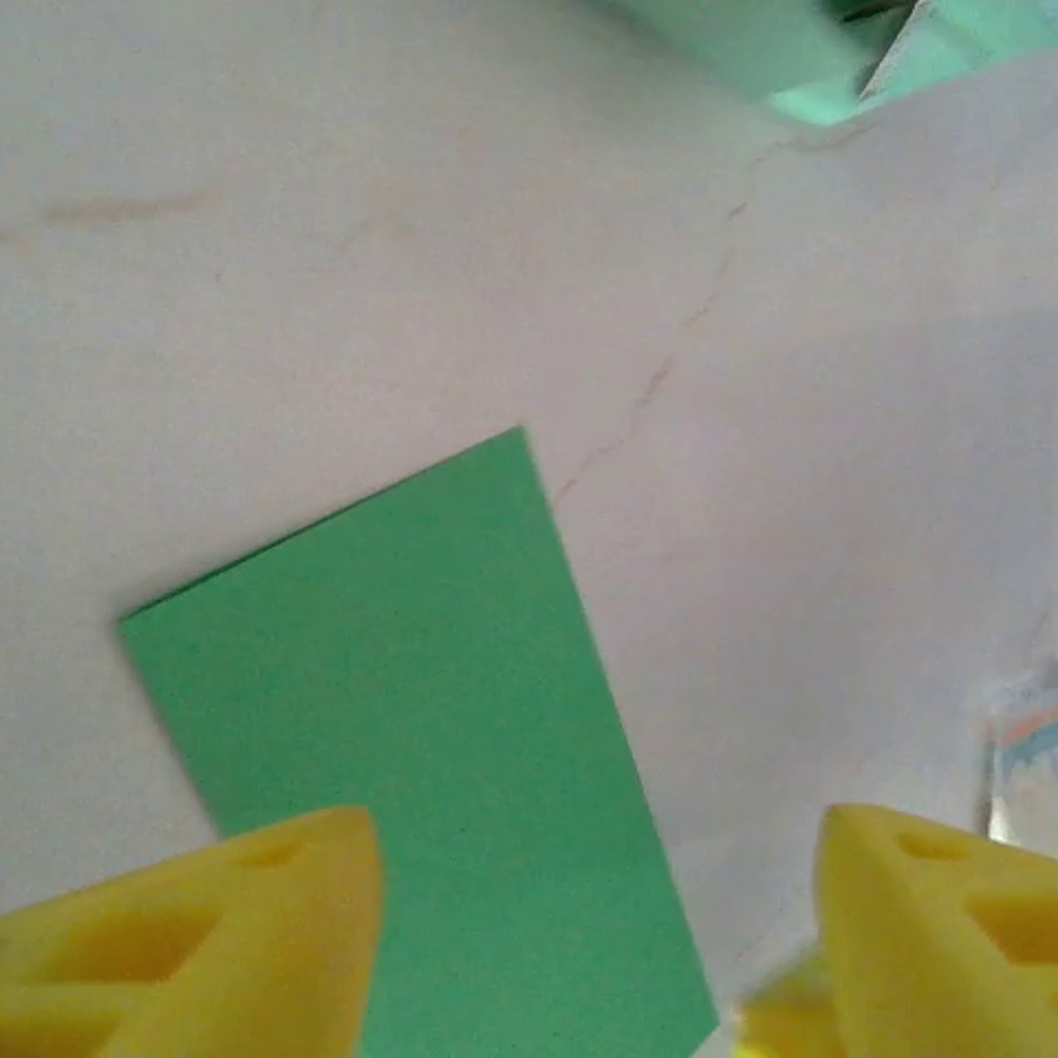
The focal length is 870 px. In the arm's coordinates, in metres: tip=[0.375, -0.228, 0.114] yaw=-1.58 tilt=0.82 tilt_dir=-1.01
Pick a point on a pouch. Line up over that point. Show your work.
Pouch: at (845, 38)
Going straight down, the gripper lands at: (250, 694)
Gap right in the image ≈ 0.121 m
Gap up in the image ≈ 0.143 m
Image right, in the arm's axes = (cos(yaw), sin(yaw)) = (cos(-1.58), sin(-1.58)) = (-0.009, -1.000)
Image up, in the arm's axes = (-sin(yaw), cos(yaw)) = (1.000, -0.009)
Move = gap right * image right + gap up * image up = 0.121 * (-0.009, -1.000) + 0.143 * (1.000, -0.009) = (0.142, -0.122) m
New position = tip + move = (0.375, -0.228) + (0.142, -0.122) = (0.517, -0.350) m
Distance to move = sqrt(0.142^2 + (-0.122)^2) = 0.187 m
Lined up before the move (within 0.02 m)? 0.187 >= 0.02, so no
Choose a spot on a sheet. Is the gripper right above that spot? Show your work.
Sheet: at (415, 728)
Going straight down, the gripper lands at: (250, 694)
Gap right in the image ≈ 0.036 m
Gap up in the image ≈ -0.014 m
Image right, in the arm's axes = (cos(yaw), sin(yaw)) = (cos(-1.58), sin(-1.58)) = (-0.009, -1.000)
Image up, in the arm's axes = (-sin(yaw), cos(yaw)) = (1.000, -0.009)
Move = gap right * image right + gap up * image up = 0.036 * (-0.009, -1.000) + (-0.014) * (1.000, -0.009) = (-0.014, -0.036) m
New position = tip + move = (0.375, -0.228) + (-0.014, -0.036) = (0.361, -0.264) m
Distance to move = sqrt((-0.014)^2 + (-0.036)^2) = 0.039 m
Lined up (within 0.02 m)? 0.039 >= 0.02, so no
